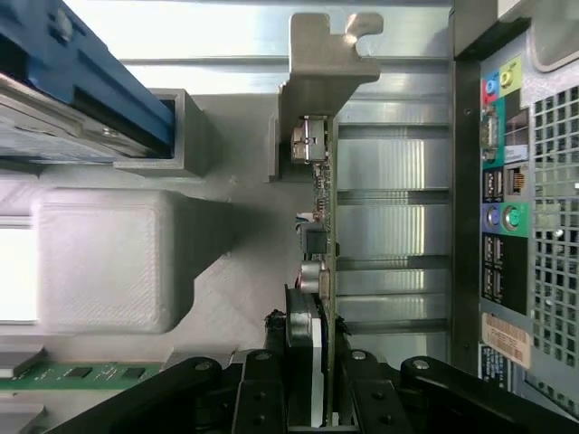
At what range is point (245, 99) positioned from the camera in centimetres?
20.6

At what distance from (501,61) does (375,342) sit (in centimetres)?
17.0

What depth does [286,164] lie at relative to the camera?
19.6 centimetres

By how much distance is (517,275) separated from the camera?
170 millimetres

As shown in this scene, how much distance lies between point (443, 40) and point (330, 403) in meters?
0.209

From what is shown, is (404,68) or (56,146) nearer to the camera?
(56,146)

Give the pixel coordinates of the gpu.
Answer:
(327,209)

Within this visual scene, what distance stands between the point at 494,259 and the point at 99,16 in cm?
26.2

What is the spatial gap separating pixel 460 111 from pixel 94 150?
0.188 metres

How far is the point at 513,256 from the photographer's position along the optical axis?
0.173 m

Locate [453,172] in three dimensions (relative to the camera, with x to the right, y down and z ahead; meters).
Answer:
(0.092, -0.027, 0.199)

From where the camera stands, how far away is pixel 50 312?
0.218 ft

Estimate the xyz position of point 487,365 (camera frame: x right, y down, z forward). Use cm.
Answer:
(11.4, 8.3, 20.2)

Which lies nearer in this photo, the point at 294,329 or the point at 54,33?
the point at 54,33

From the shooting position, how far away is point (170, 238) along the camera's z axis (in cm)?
6.8

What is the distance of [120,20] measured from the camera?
0.679 ft

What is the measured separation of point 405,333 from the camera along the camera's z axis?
0.218 meters

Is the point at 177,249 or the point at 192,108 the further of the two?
the point at 192,108
